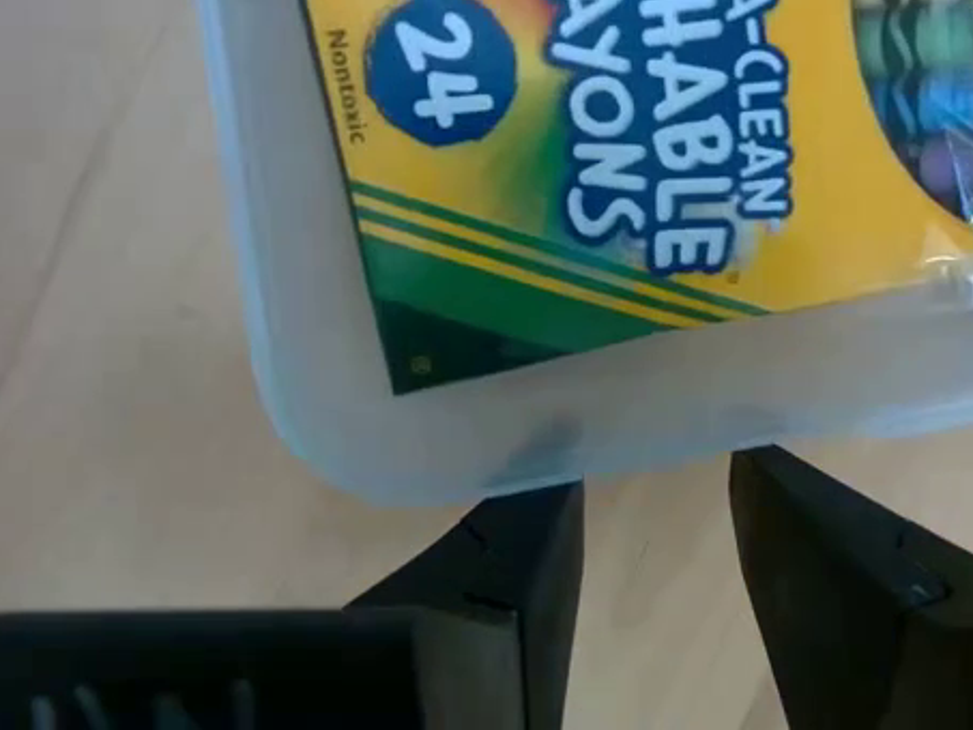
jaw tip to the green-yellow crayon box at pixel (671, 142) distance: 5.7 centimeters
